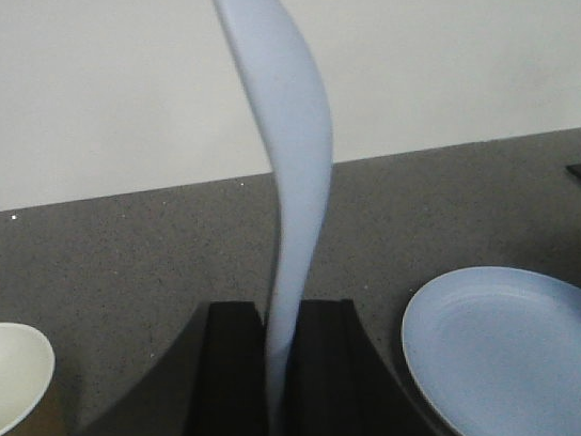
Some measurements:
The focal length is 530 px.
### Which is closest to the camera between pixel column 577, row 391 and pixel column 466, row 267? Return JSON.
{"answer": "pixel column 577, row 391"}

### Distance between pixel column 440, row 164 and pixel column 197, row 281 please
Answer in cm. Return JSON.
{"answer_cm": 41.0}

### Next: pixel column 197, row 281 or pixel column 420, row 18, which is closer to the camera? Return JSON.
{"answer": "pixel column 197, row 281"}

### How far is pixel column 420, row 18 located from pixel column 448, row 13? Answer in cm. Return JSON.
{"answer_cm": 3.9}

